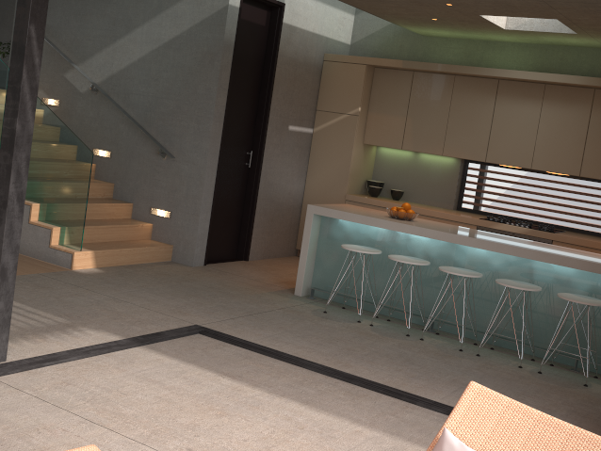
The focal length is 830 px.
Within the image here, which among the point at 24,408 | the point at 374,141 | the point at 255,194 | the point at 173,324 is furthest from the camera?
the point at 374,141

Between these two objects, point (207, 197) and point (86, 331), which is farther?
point (207, 197)

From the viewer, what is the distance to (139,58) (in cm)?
914

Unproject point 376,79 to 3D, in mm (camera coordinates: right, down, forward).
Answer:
(926, -1787, 10146)

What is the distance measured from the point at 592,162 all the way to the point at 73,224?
5375mm

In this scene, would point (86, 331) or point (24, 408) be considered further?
point (86, 331)

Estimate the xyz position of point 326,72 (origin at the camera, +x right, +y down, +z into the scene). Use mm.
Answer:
(319, -1902, 10250)

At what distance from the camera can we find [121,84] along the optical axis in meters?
9.30

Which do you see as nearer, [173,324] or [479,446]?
[479,446]

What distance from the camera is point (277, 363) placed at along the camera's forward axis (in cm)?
583

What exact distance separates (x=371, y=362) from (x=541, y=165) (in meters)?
4.01

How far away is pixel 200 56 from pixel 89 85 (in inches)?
64.2

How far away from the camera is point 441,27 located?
930 cm

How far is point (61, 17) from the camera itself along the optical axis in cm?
977

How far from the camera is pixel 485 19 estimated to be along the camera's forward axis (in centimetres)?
827

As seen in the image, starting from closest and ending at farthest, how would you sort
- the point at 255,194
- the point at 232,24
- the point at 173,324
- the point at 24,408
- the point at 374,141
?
the point at 24,408
the point at 173,324
the point at 232,24
the point at 255,194
the point at 374,141

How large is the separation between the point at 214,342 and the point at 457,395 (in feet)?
5.83

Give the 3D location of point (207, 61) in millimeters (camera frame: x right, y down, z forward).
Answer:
(-973, -1719, 8652)

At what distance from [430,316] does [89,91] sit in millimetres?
4920

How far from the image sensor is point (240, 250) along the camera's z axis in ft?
31.8

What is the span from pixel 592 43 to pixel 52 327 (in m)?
6.33

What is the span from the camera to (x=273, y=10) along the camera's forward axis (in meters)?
9.36

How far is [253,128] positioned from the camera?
9522 mm
